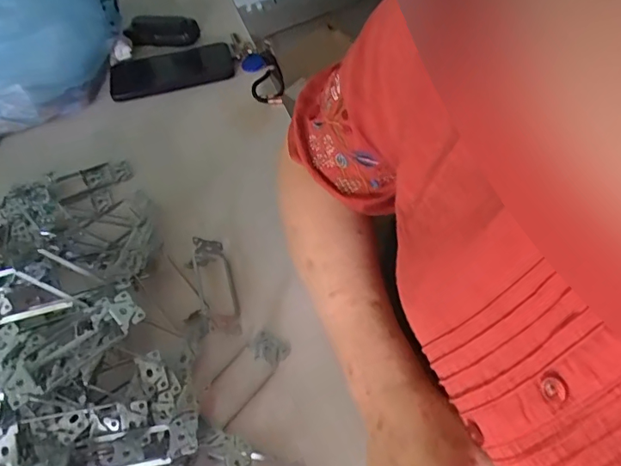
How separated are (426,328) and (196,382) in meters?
0.21

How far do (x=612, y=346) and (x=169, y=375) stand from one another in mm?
308

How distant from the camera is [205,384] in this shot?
40.9 cm

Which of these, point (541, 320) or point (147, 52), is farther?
point (147, 52)

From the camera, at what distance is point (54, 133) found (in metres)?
0.64

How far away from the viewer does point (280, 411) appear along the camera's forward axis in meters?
0.40

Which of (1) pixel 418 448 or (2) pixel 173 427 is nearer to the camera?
(1) pixel 418 448

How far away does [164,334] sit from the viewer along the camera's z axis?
1.399 feet

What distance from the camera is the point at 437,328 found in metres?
0.29

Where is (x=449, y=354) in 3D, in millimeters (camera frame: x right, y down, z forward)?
(81, 71, 288)

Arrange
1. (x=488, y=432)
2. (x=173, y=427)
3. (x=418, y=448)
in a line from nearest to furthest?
(x=488, y=432), (x=418, y=448), (x=173, y=427)

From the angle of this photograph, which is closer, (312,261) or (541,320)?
(541,320)

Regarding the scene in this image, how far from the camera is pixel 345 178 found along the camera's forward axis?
0.39 m

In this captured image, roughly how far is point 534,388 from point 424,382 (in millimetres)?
93

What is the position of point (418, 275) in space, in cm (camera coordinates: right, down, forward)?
(6.3, 2.5, 28.9)

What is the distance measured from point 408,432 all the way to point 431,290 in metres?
0.10

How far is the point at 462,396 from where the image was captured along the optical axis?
0.29 meters

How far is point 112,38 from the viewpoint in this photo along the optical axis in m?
0.69

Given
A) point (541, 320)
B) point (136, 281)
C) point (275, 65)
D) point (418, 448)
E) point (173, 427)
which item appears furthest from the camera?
point (275, 65)

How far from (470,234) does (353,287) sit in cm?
13.4

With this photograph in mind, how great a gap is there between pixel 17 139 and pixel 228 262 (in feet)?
1.16

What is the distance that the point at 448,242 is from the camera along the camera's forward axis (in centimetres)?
27.1

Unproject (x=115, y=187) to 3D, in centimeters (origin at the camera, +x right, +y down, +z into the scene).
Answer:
(-22.4, -5.3, 56.7)
